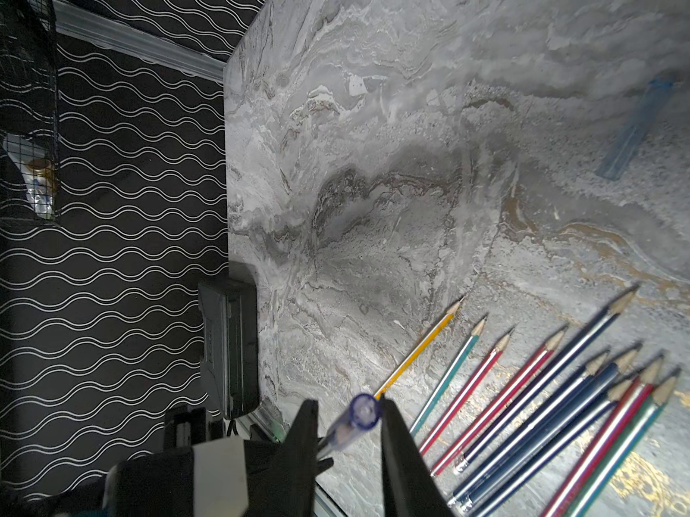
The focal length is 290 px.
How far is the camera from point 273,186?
19.55 inches

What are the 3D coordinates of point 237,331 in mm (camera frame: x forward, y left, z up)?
(538, 196, -123)

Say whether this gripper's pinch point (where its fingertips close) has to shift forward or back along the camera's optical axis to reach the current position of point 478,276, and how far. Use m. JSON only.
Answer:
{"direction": "forward", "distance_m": 0.127}

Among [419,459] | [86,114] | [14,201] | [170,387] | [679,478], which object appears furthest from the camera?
[170,387]

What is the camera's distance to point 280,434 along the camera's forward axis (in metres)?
0.502

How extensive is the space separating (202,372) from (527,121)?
28.18 inches

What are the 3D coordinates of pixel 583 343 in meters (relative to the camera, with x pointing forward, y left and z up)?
(0.171, -0.144, -0.047)

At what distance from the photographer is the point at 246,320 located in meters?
0.547

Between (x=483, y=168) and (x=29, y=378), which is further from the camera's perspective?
(x=29, y=378)

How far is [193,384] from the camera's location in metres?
0.705

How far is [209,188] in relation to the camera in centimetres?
72.4

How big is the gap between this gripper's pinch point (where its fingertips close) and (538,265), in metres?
0.165

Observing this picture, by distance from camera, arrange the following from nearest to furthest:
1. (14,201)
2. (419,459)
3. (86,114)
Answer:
(419,459)
(14,201)
(86,114)

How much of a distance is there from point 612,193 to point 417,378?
0.198 meters

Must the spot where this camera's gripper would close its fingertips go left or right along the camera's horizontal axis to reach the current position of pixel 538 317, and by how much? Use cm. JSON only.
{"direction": "right", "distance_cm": 12.8}

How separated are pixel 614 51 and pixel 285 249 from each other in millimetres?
409

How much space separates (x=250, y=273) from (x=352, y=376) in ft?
1.068

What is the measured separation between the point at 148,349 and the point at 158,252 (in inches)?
7.85

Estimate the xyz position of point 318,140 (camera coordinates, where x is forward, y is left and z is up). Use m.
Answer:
(0.387, 0.035, 0.148)

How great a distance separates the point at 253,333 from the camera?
55.6 centimetres

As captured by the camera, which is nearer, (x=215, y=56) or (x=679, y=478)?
(x=679, y=478)

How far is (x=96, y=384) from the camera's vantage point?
594 mm

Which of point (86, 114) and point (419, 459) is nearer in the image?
point (419, 459)

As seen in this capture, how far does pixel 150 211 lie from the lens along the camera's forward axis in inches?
25.57

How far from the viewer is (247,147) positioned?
57.9 centimetres

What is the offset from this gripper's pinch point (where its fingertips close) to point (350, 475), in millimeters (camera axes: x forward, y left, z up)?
(260, -4, -197)

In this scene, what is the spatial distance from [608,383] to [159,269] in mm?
752
